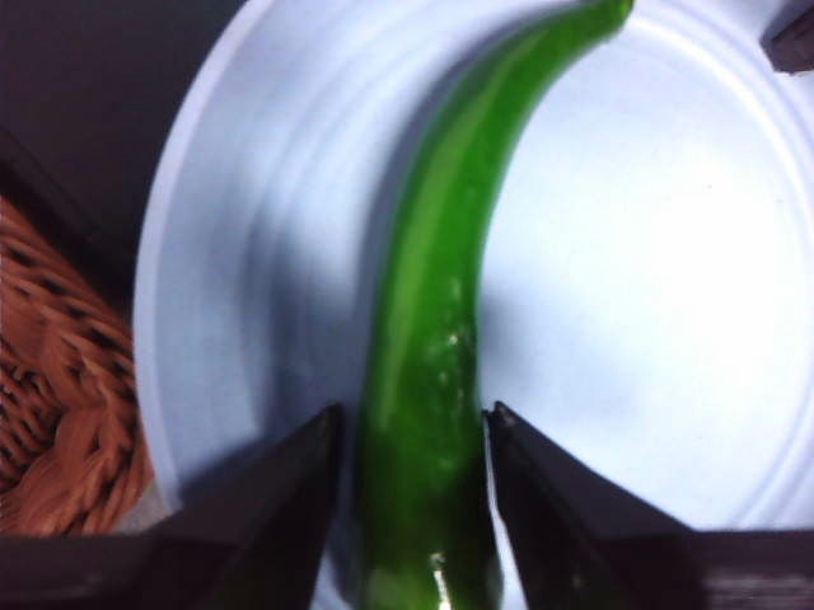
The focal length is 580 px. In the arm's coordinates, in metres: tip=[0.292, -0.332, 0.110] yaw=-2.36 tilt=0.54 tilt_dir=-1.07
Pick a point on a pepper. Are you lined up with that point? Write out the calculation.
Pepper: pixel (427, 345)
Going straight down, the gripper lands at: (416, 422)
Error right in the image: about -0.002 m
Error up in the image: about 0.016 m
Image right, in the arm's axes = (cos(yaw), sin(yaw)) = (cos(-2.36), sin(-2.36)) = (-0.710, -0.704)
Image up, in the arm's axes = (-sin(yaw), cos(yaw)) = (0.704, -0.710)
Move = error right * image right + error up * image up = -0.002 * (-0.710, -0.704) + 0.016 * (0.704, -0.710) = (0.013, -0.010) m
Goal = tip + move = (0.292, -0.332) + (0.013, -0.010) = (0.305, -0.342) m
Distance to move = sqrt(0.013^2 + (-0.010)^2) = 0.016 m
Lined up (within 0.02 m)? 0.016 < 0.02, so yes
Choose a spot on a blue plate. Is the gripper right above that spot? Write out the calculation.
Blue plate: pixel (255, 165)
Going straight down, the gripper lands at: (416, 422)
Error right in the image: about -0.036 m
Error up in the image: about 0.053 m
Image right, in the arm's axes = (cos(yaw), sin(yaw)) = (cos(-2.36), sin(-2.36)) = (-0.710, -0.704)
Image up, in the arm's axes = (-sin(yaw), cos(yaw)) = (0.704, -0.710)
Move = error right * image right + error up * image up = -0.036 * (-0.710, -0.704) + 0.053 * (0.704, -0.710) = (0.063, -0.012) m
Goal = tip + move = (0.292, -0.332) + (0.063, -0.012) = (0.355, -0.344) m
Distance to move = sqrt(0.063^2 + (-0.012)^2) = 0.064 m
Lined up (within 0.02 m)? 0.064 >= 0.02, so no
